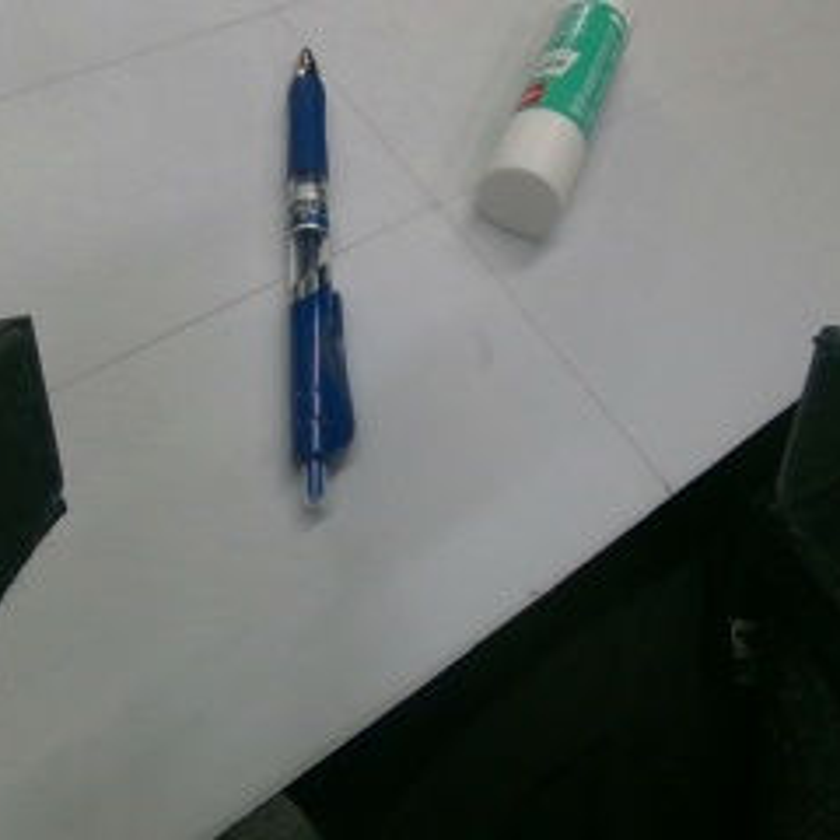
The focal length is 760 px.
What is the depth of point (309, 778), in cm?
17.0
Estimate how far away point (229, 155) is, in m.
0.225
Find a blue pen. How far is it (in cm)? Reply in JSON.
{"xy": [323, 425], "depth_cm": 18.6}
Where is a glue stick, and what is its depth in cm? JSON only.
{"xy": [523, 187], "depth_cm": 21.5}
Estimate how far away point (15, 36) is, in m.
0.230
